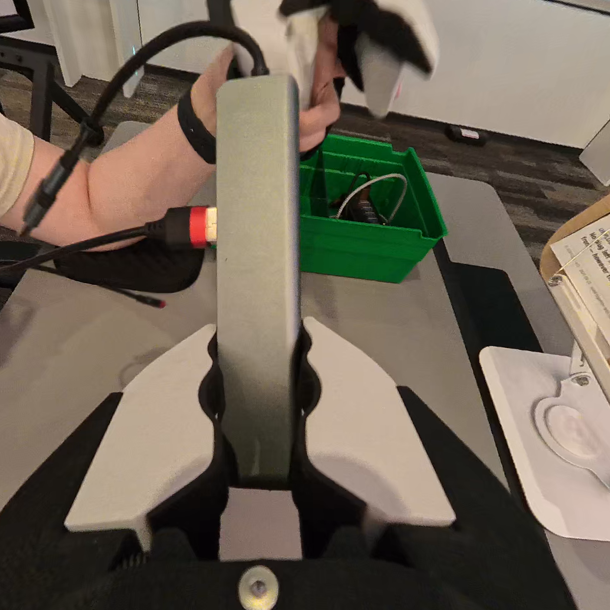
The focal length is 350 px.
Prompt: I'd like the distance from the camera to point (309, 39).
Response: Around 23.6 cm.

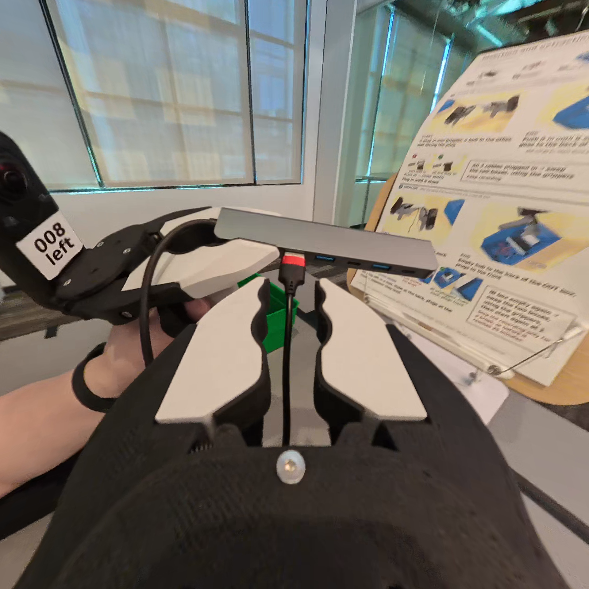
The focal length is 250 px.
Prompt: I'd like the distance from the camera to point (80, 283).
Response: Around 15.5 cm.

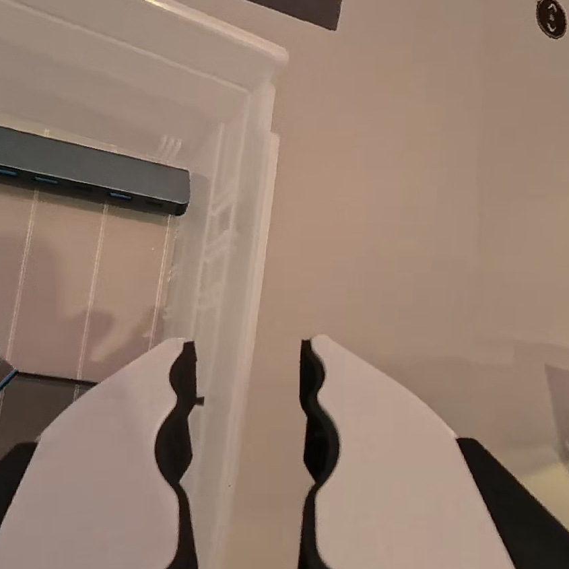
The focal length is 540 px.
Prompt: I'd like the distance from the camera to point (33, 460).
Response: Around 8.5 cm.

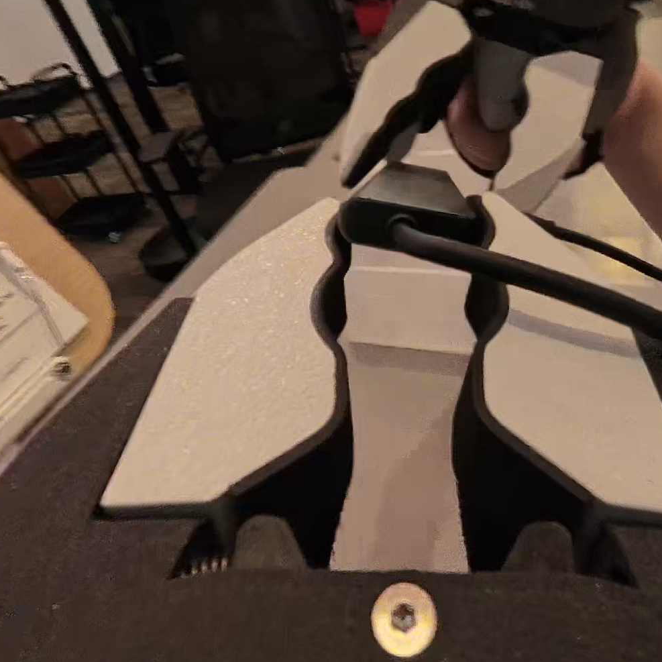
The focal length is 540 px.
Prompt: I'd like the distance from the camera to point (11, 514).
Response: Around 7.1 cm.

